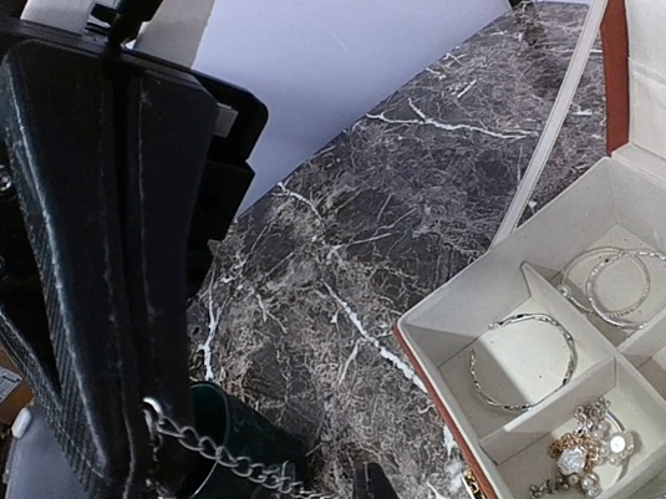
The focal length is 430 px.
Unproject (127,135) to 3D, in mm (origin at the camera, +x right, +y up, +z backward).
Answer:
(-36, 21, -68)

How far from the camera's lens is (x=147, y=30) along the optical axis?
0.10 m

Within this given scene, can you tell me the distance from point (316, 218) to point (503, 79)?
279 mm

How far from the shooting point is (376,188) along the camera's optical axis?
1.485 feet

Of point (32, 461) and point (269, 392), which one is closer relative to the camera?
point (269, 392)

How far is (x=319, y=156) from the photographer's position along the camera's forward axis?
59.0 cm

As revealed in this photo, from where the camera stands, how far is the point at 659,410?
143 millimetres

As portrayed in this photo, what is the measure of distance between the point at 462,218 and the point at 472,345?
126 millimetres

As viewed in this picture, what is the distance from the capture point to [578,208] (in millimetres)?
227

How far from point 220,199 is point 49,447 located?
0.63 meters

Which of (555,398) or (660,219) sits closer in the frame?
(555,398)

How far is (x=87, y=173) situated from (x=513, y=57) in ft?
1.80

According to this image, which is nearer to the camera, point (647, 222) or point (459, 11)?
point (647, 222)

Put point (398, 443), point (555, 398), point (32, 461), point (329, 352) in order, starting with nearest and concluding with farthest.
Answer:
point (555, 398) < point (398, 443) < point (329, 352) < point (32, 461)

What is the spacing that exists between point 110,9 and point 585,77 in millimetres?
445

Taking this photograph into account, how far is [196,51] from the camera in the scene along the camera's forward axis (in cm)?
10.9

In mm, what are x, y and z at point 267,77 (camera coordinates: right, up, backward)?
(-94, 250, -582)

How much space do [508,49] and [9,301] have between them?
1.937 ft

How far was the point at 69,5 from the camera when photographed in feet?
0.27

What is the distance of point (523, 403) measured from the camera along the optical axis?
0.702ft

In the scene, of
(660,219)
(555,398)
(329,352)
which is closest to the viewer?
(555,398)

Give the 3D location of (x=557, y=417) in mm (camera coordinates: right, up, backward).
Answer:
(114, -84, -184)

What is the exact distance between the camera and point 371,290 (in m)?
0.35
